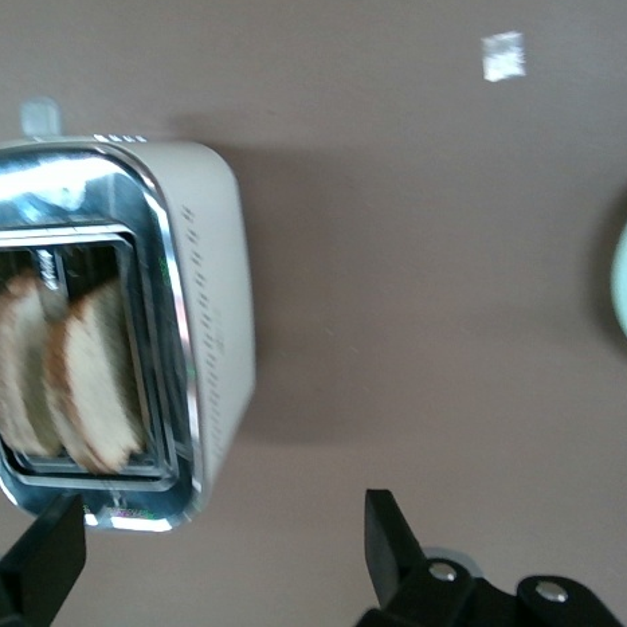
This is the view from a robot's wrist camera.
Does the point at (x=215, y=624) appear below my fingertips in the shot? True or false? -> True.
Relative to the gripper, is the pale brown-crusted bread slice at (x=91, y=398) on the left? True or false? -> True
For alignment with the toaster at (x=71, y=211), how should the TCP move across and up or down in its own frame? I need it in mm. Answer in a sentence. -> To center the toaster at (x=71, y=211) on the tool axis, the gripper moves 91 mm to the left and 105 mm up.
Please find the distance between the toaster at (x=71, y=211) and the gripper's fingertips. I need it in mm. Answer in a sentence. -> From the end effector fingertips to the toaster at (x=71, y=211) it is 187 mm.
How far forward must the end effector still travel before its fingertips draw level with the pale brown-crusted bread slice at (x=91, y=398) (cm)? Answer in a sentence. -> Along where the gripper points, the separation between its tips and the pale brown-crusted bread slice at (x=91, y=398) is 12.3 cm.
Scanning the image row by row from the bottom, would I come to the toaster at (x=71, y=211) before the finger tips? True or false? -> False.
